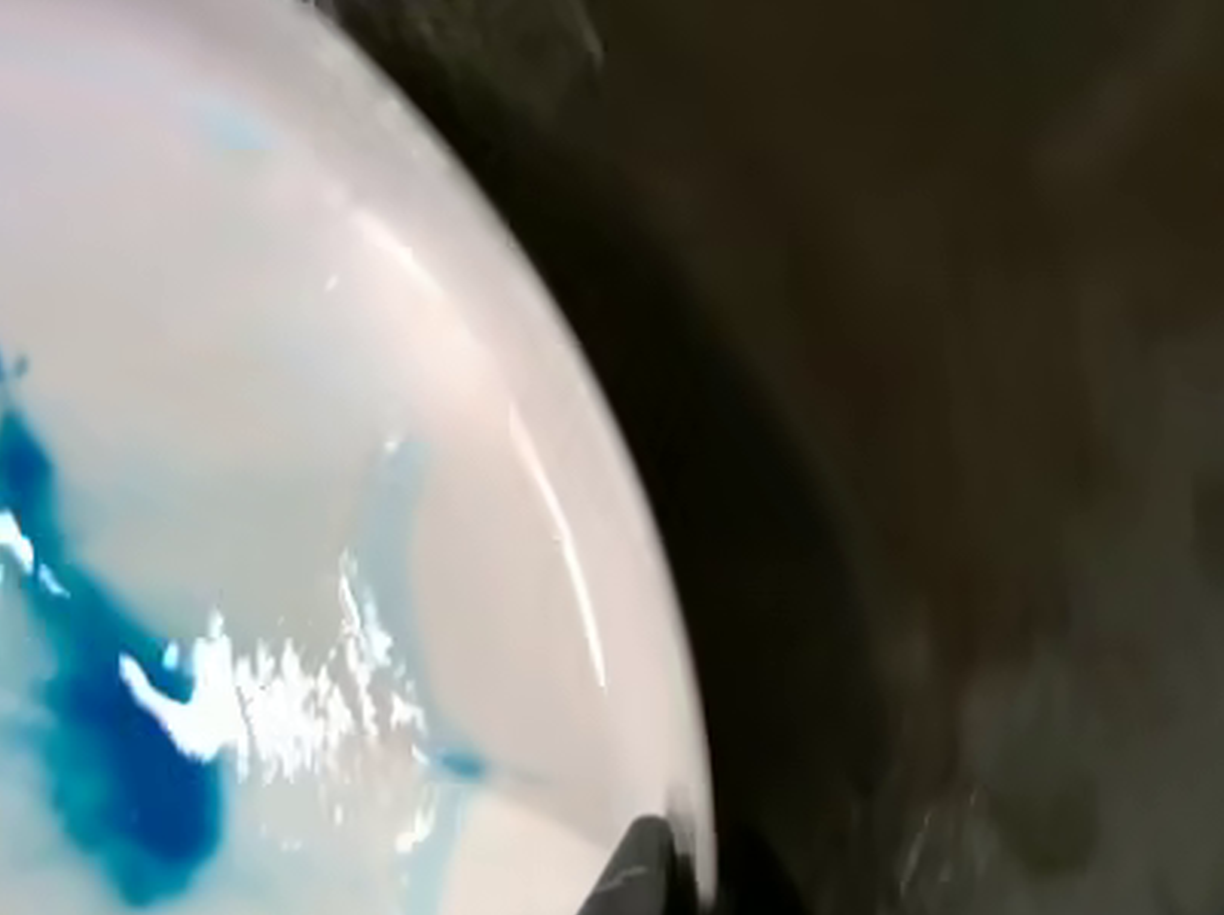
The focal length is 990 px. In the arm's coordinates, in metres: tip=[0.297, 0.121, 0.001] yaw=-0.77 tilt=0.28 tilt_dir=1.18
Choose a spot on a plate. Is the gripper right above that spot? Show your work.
Plate: pixel (93, 565)
Going straight down, the gripper lands at: (703, 819)
Gap right in the image: about -0.063 m
Gap up in the image: about 0.025 m
Image right, in the arm's axes = (cos(yaw), sin(yaw)) = (cos(-0.77), sin(-0.77)) = (0.718, -0.696)
Image up, in the arm's axes = (-sin(yaw), cos(yaw)) = (0.696, 0.718)
Move = gap right * image right + gap up * image up = -0.063 * (0.718, -0.696) + 0.025 * (0.696, 0.718) = (-0.028, 0.062) m
Target = tip + move = (0.297, 0.121) + (-0.028, 0.062) = (0.269, 0.183) m
Length of the move = sqrt((-0.028)^2 + 0.062^2) = 0.068 m
Lined up (within 0.02 m)? 0.068 >= 0.02, so no
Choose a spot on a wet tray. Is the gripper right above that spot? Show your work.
Wet tray: pixel (1164, 413)
Going straight down, the gripper lands at: (703, 819)
Gap right in the image: about 0.042 m
Gap up in the image: about 0.042 m
Image right, in the arm's axes = (cos(yaw), sin(yaw)) = (cos(-0.77), sin(-0.77)) = (0.718, -0.696)
Image up, in the arm's axes = (-sin(yaw), cos(yaw)) = (0.696, 0.718)
Move = gap right * image right + gap up * image up = 0.042 * (0.718, -0.696) + 0.042 * (0.696, 0.718) = (0.059, 0.001) m
Target = tip + move = (0.297, 0.121) + (0.059, 0.001) = (0.356, 0.122) m
Length of the move = sqrt(0.059^2 + 0.001^2) = 0.059 m
Lined up (within 0.02 m)? 0.059 >= 0.02, so no
